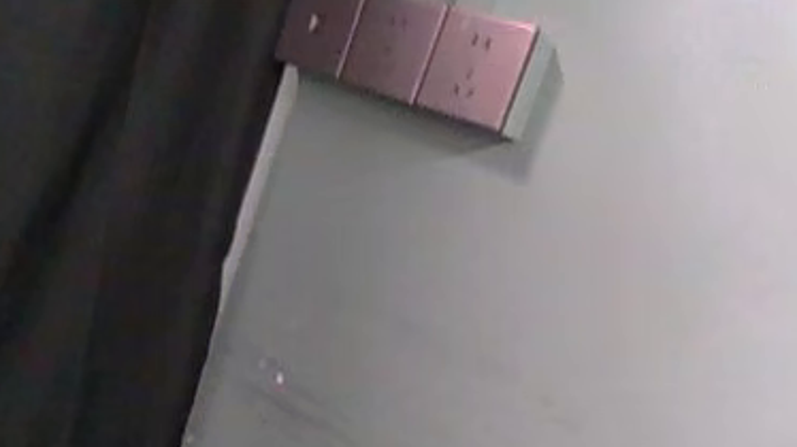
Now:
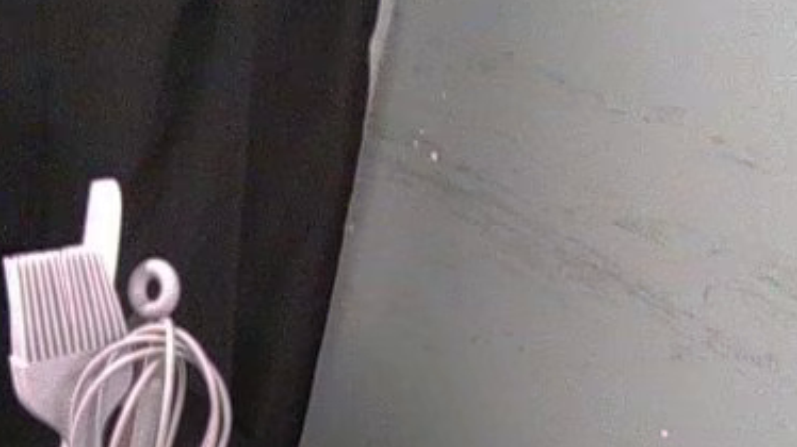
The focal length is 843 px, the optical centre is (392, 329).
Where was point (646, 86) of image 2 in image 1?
[484, 343]
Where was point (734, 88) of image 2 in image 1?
[563, 358]
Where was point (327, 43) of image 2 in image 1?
[179, 261]
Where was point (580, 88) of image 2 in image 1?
[423, 336]
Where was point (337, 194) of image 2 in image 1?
[178, 407]
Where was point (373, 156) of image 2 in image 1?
[219, 370]
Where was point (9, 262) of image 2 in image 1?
out of view
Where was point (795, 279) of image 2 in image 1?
out of view
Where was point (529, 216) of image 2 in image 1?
out of view
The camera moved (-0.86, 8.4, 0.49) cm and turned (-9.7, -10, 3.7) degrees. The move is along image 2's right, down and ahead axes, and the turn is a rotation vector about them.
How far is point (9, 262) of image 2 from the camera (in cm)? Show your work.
Same point in image 1: out of view, so can't triangulate
Depth ≈ 24.2 cm
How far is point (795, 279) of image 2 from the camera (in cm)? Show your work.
Same point in image 1: out of view, so can't triangulate
Depth ≈ 63.9 cm
